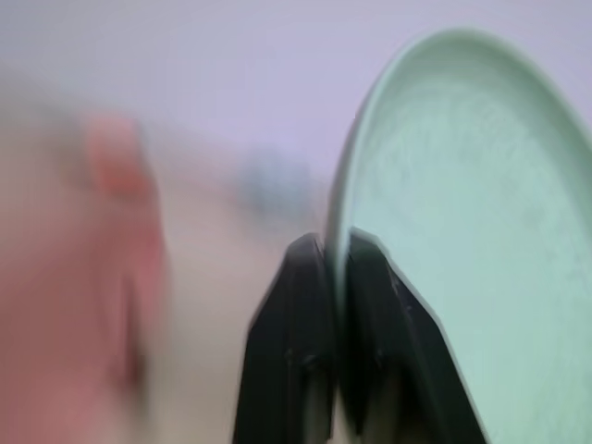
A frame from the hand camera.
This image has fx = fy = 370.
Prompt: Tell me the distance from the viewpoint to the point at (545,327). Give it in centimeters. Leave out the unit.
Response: 15.7

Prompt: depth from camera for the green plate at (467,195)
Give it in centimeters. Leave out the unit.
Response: 14.8

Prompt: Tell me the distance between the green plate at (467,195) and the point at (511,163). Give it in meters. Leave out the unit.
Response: 0.038

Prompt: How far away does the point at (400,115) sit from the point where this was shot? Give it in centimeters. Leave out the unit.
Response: 12.8

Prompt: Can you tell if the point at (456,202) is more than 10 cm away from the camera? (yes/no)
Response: Yes.

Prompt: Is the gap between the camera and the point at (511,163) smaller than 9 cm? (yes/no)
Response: No.

